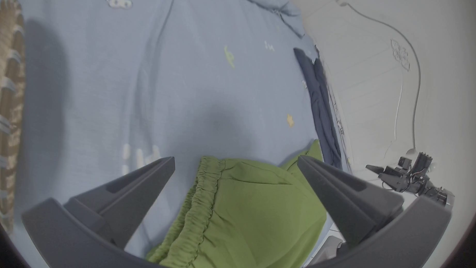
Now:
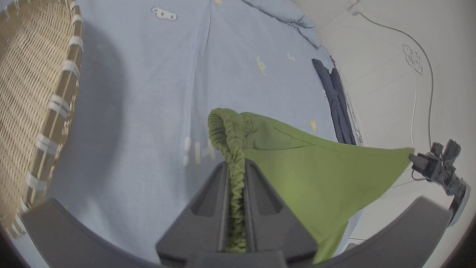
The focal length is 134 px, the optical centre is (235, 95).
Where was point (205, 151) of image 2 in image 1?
[149, 159]
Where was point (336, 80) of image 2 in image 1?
[318, 71]
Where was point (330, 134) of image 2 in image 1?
[309, 128]
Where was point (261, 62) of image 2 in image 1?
[229, 51]
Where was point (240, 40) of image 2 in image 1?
[205, 26]
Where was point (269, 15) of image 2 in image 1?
[248, 0]
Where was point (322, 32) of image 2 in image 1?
[308, 21]
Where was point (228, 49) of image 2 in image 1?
[187, 37]
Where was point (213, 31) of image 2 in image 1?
[172, 17]
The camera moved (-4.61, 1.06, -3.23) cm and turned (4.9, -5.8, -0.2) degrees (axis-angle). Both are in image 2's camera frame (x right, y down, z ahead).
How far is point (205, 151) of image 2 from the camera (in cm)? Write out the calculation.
Same point in image 1: (149, 159)
Lens distortion: too large to triangulate
Depth by eye ≈ 15.9 cm
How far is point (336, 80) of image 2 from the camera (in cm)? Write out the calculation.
Same point in image 1: (318, 71)
Lens distortion: too large to triangulate
Depth by eye ≈ 62.0 cm
